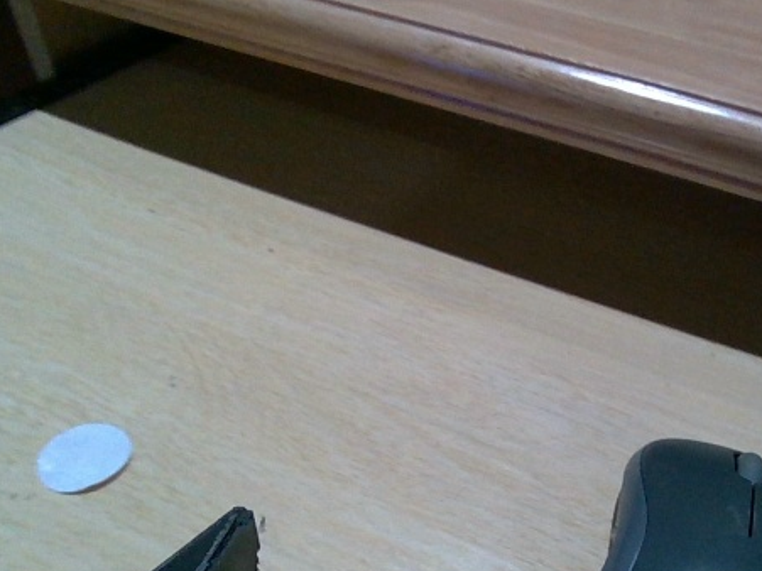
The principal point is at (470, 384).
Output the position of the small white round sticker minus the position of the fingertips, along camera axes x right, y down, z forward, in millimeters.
[-119, -1, 93]
